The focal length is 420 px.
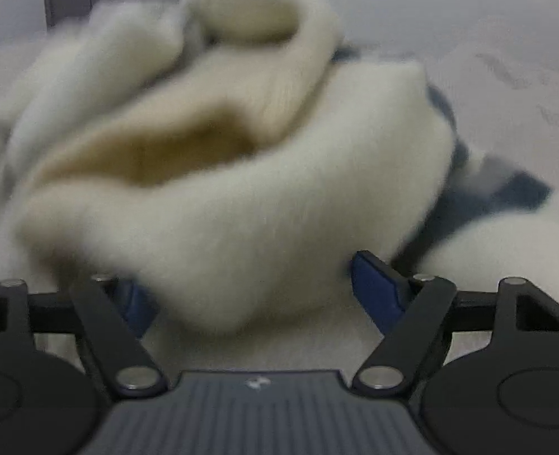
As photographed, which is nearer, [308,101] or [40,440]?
[40,440]

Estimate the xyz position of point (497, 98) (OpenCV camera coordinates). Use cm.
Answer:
(24.3, -13.4, 39.9)

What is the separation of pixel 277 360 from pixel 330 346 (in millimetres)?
24

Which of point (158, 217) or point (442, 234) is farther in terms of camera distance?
point (442, 234)

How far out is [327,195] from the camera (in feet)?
0.508

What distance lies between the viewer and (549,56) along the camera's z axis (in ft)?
2.860

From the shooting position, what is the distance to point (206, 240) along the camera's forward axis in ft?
0.440

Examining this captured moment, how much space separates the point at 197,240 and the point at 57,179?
70mm

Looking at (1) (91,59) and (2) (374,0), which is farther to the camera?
(2) (374,0)

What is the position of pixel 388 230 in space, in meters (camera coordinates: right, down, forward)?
(0.047, 0.002, 0.176)

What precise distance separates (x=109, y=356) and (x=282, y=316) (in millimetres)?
108

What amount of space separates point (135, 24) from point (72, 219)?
139mm

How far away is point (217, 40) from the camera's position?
0.793 ft

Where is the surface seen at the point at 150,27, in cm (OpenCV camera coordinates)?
(-7.7, -11.8, 21.9)

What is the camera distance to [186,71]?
22.6 cm

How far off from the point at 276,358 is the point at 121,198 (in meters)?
0.082

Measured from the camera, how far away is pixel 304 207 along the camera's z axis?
15.0cm

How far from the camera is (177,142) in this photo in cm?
17.8

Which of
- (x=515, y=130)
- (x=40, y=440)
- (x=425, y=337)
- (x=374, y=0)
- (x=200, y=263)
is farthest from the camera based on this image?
(x=374, y=0)

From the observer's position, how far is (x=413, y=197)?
0.606ft

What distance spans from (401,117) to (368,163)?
35mm

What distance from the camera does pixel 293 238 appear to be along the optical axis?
0.150 metres

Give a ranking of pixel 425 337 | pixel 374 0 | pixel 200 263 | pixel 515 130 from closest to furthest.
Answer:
pixel 425 337, pixel 200 263, pixel 515 130, pixel 374 0
